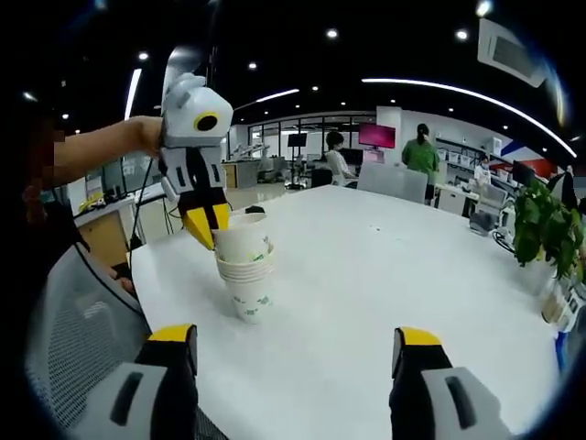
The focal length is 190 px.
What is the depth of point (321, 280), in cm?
34.5
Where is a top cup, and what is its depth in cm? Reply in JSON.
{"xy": [243, 243], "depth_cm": 19.2}
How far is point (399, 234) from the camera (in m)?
0.535
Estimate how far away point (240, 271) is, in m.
0.200
